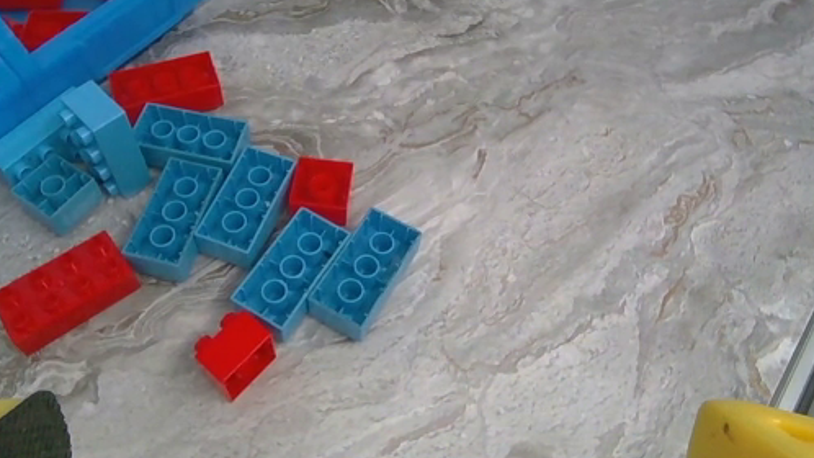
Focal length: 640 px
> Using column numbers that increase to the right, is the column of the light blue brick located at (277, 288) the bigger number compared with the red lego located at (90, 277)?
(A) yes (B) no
(A) yes
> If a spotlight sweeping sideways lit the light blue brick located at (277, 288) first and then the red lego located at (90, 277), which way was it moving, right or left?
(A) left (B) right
(A) left
